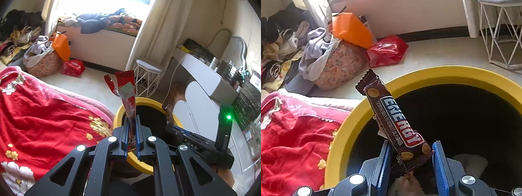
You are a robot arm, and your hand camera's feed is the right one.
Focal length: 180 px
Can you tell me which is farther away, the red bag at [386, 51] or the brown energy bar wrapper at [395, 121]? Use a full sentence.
Depth comparison of the red bag at [386, 51] and the brown energy bar wrapper at [395, 121]: the farther is the red bag.
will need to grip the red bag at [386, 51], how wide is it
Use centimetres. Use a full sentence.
The physical width of the red bag at [386, 51] comes out to 36.5 cm.
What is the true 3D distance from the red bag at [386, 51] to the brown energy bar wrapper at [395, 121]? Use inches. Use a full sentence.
A string stretched from the red bag at [386, 51] to the brown energy bar wrapper at [395, 121] would measure 54.9 in.
